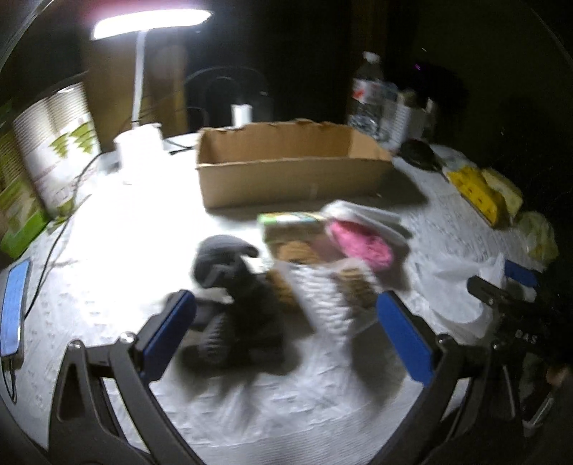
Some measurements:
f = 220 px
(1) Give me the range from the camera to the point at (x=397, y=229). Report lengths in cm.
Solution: 26.8 centimeters
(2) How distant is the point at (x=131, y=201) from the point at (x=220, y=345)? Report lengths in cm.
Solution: 27.0 centimeters
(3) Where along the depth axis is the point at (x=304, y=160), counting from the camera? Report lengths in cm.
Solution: 23.8 centimeters
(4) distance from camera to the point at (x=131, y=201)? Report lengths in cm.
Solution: 27.3 centimeters
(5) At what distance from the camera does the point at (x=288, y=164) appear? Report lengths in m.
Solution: 0.239 meters
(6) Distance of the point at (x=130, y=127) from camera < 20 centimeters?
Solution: no
